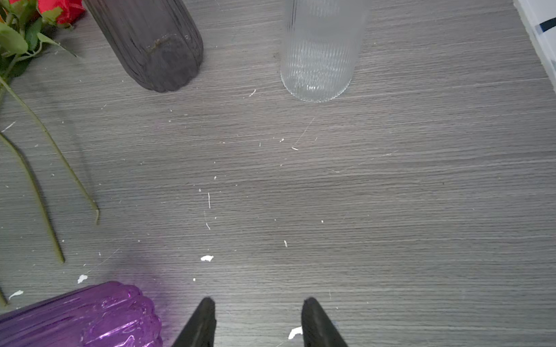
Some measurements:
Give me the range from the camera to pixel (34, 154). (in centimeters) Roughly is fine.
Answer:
28 centimeters
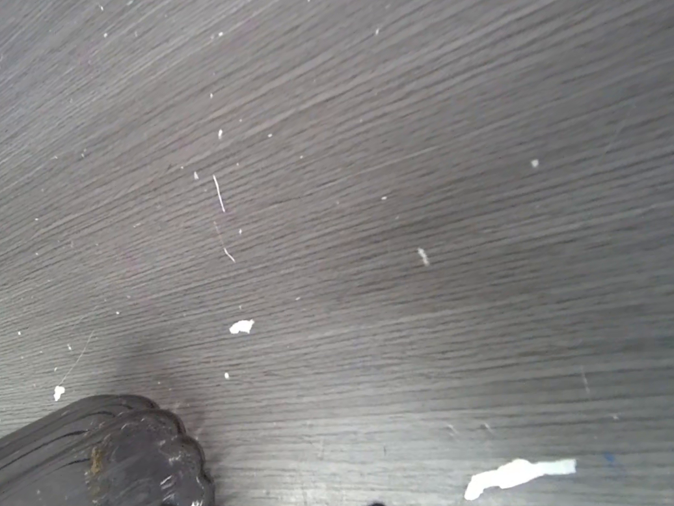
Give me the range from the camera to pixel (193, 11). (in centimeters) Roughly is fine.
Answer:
20 centimeters
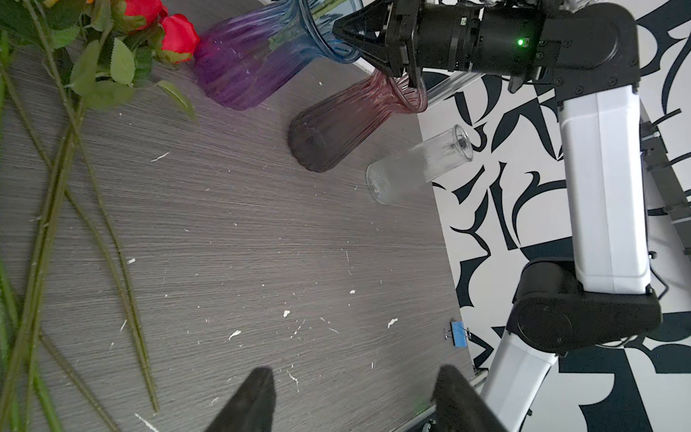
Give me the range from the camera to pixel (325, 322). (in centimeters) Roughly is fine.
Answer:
48 centimeters
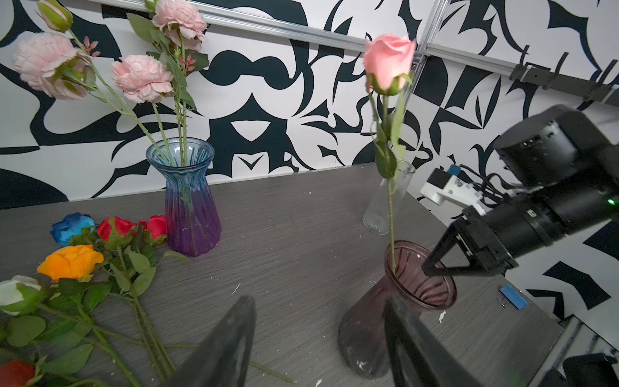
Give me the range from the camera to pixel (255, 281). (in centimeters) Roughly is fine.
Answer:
46 centimeters
